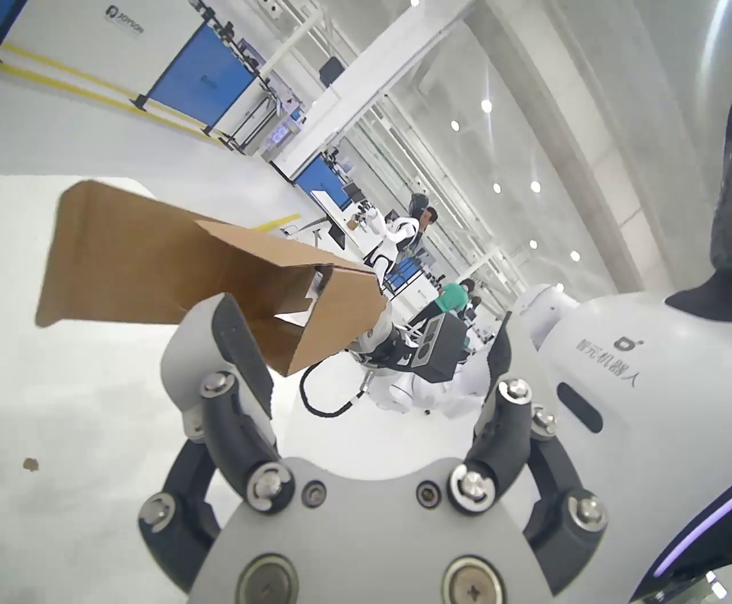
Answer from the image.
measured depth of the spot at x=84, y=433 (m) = 0.26
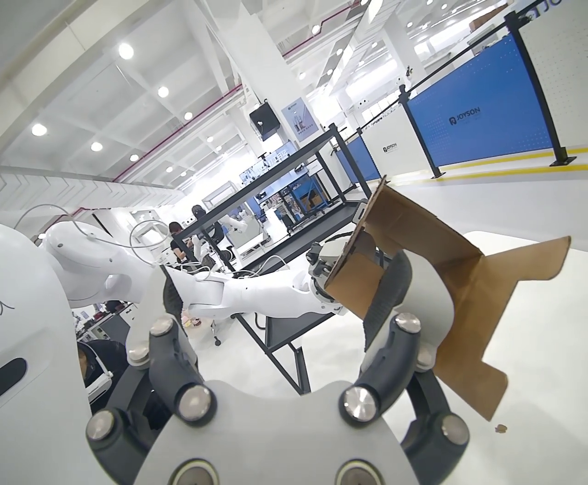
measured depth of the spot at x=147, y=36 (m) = 3.50
